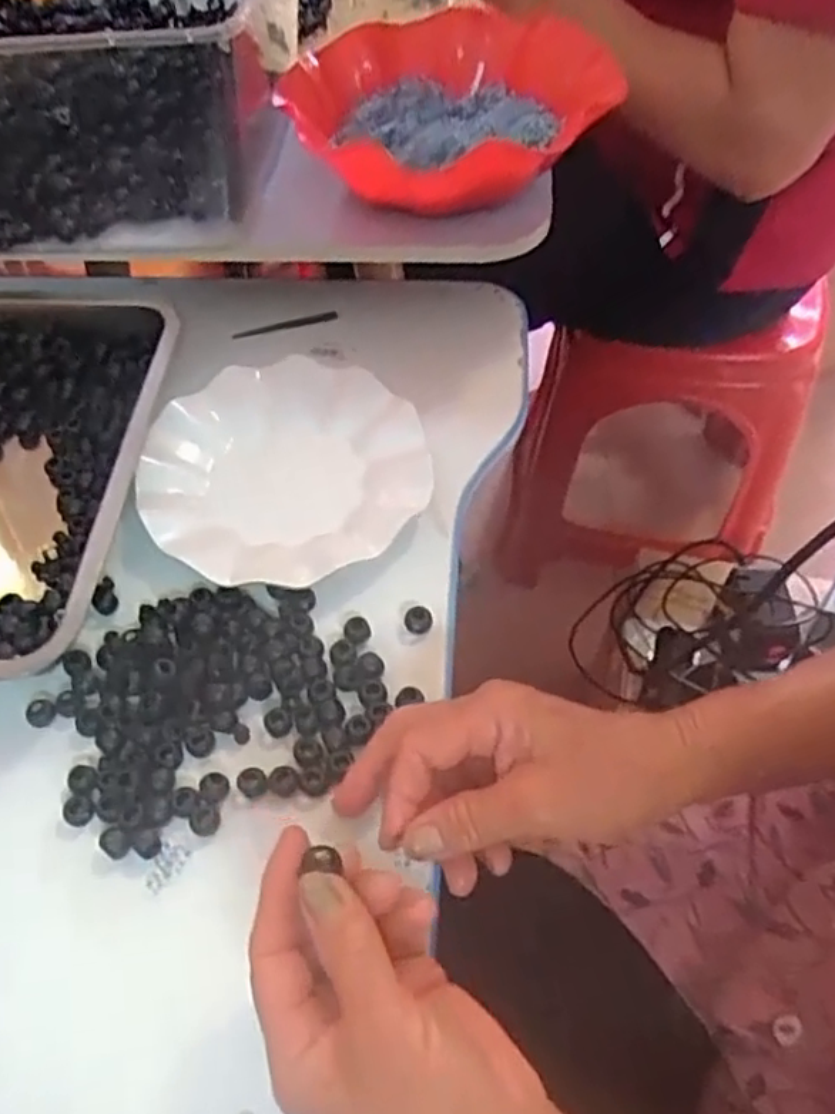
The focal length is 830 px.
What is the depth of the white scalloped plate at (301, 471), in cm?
53.7
